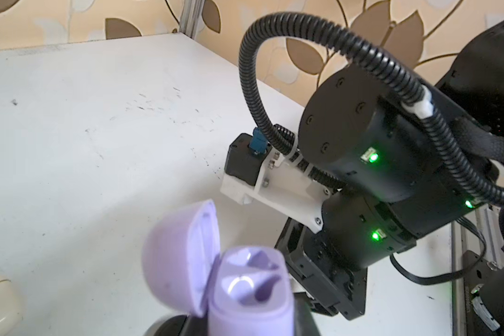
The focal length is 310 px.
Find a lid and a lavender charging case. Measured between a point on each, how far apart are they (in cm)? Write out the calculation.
Lid: pixel (182, 246), depth ≈ 7.6 cm
Lavender charging case: pixel (231, 287), depth ≈ 7.5 cm
Gap across the image ≈ 1.5 cm
Depth gap = 7.6 - 7.5 = 0.1 cm
Straight-line distance = √(gap across the image² + depth gap²) = √(1.5² + 0.1²) = 1.5 cm
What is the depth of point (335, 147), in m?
0.162
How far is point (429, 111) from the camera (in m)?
0.131
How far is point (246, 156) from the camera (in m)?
0.245
